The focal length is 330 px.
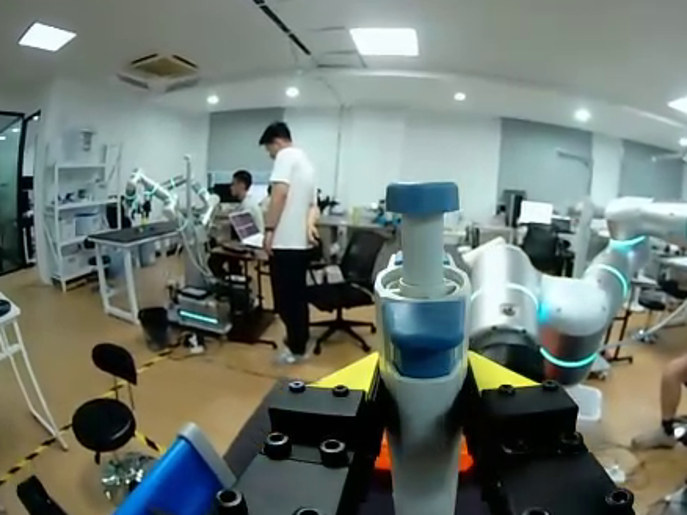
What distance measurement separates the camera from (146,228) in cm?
298.9

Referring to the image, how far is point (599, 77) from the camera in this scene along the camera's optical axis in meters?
2.303

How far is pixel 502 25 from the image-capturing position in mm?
1949

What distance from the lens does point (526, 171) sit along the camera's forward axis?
4.701 m

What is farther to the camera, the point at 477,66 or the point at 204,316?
the point at 477,66

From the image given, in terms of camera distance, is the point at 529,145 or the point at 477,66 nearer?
the point at 477,66

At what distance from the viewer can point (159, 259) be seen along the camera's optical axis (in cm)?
476.7

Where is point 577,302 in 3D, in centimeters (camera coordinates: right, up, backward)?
(30.9, -6.8, -36.5)

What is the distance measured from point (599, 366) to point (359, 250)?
2.049 metres

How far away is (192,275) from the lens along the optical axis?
9.306 feet

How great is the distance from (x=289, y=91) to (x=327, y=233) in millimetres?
2151

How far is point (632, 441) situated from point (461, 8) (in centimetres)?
307.7

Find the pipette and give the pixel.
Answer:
(421, 311)

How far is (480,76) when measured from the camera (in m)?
3.088

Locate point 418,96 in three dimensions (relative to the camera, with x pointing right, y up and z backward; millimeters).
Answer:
(969, 2253, -4197)

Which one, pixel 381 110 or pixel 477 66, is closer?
pixel 477 66

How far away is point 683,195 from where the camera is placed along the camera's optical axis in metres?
3.827

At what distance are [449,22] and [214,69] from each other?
2892 millimetres
